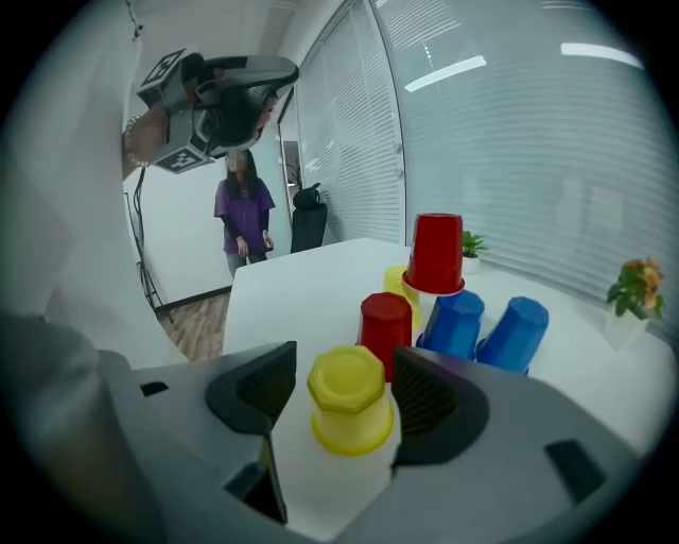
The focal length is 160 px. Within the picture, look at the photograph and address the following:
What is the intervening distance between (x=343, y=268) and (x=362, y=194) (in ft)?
1.567

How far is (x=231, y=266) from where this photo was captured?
1.213 meters

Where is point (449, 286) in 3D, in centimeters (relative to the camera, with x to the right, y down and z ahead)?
(10.8, 1.6, 14.2)

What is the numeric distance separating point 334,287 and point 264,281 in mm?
210

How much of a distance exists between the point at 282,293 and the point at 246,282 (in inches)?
6.40

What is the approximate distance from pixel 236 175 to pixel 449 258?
1318 millimetres

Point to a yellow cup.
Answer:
[347, 409]

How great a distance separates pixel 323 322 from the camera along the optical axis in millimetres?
251

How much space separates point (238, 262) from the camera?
1.210 metres

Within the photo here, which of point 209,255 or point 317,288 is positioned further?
point 209,255

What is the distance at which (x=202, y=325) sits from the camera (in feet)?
4.529

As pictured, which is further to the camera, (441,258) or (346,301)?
(346,301)

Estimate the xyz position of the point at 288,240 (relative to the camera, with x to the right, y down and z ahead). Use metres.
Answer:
(-0.761, -0.428, 2.225)

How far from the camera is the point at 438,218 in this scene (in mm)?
131

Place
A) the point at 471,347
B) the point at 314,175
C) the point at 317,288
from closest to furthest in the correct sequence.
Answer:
the point at 471,347 → the point at 317,288 → the point at 314,175

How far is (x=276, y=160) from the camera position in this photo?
1.807 m

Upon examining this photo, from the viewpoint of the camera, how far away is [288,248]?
2.259m

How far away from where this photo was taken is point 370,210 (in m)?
0.725
